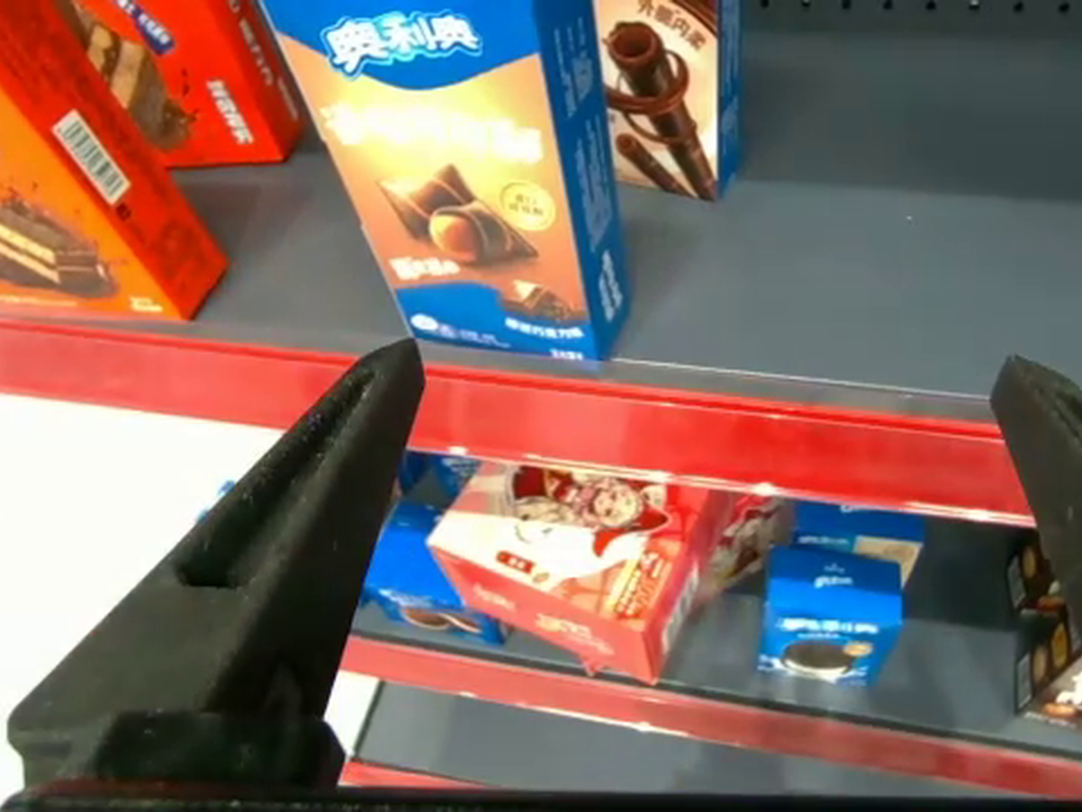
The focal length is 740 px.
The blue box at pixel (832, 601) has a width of 9.3 centimeters.
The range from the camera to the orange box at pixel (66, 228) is 28.2 centimeters.
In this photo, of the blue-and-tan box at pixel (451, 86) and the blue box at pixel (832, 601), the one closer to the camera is the blue-and-tan box.
